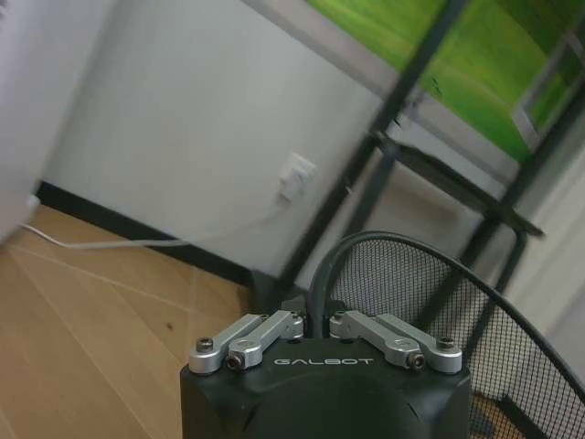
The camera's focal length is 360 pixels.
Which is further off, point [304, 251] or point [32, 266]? point [304, 251]
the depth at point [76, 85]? about 25.1 in
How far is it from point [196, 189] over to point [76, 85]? about 16.2 in
